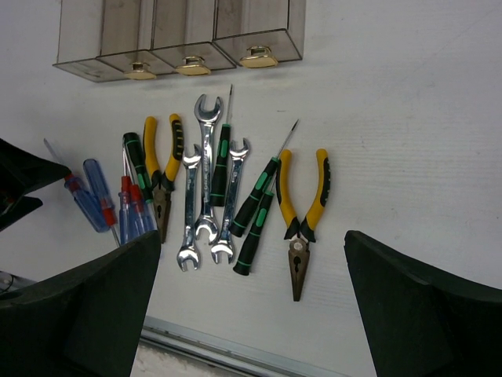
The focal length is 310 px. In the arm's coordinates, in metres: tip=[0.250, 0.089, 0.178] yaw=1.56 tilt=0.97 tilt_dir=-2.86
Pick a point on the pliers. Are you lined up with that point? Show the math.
Pliers: at (298, 253)
Where the gripper would land, going straight down: (323, 224)
Offset right in the image ≈ -0.026 m
Offset up in the image ≈ -0.030 m
Image right, in the arm's axes = (cos(yaw), sin(yaw)) = (cos(1.56), sin(1.56)) = (0.011, 1.000)
Image up, in the arm's axes = (-sin(yaw), cos(yaw)) = (-1.000, 0.011)
Move = offset right × image right + offset up × image up = -0.026 × (0.011, 1.000) + (-0.030) × (-1.000, 0.011) = (0.030, -0.026) m
Target = tip + move = (0.250, 0.089) + (0.030, -0.026) = (0.280, 0.063) m
Length of the move = √(0.030² + (-0.026)²) = 0.040 m
Lined up (within 0.02 m)? 0.040 ≥ 0.02, so no
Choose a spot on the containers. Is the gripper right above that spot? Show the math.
Containers: at (180, 31)
Where the gripper would land, going straight down: (323, 224)
Offset right in the image ≈ -0.136 m
Offset up in the image ≈ 0.212 m
Image right, in the arm's axes = (cos(yaw), sin(yaw)) = (cos(1.56), sin(1.56)) = (0.011, 1.000)
Image up, in the arm's axes = (-sin(yaw), cos(yaw)) = (-1.000, 0.011)
Move = offset right × image right + offset up × image up = -0.136 × (0.011, 1.000) + 0.212 × (-1.000, 0.011) = (-0.213, -0.134) m
Target = tip + move = (0.250, 0.089) + (-0.213, -0.134) = (0.037, -0.045) m
Length of the move = √((-0.213)² + (-0.134)²) = 0.252 m
Lined up (within 0.02 m)? 0.252 ≥ 0.02, so no
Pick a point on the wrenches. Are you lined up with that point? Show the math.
Wrenches: at (205, 188)
Where the gripper would land, going straight down: (323, 224)
Offset right in the image ≈ -0.140 m
Offset up in the image ≈ 0.043 m
Image right, in the arm's axes = (cos(yaw), sin(yaw)) = (cos(1.56), sin(1.56)) = (0.011, 1.000)
Image up, in the arm's axes = (-sin(yaw), cos(yaw)) = (-1.000, 0.011)
Move = offset right × image right + offset up × image up = -0.140 × (0.011, 1.000) + 0.043 × (-1.000, 0.011) = (-0.045, -0.140) m
Target = tip + move = (0.250, 0.089) + (-0.045, -0.140) = (0.205, -0.051) m
Length of the move = √((-0.045)² + (-0.140)²) = 0.147 m
Lined up (within 0.02 m)? 0.147 ≥ 0.02, so no
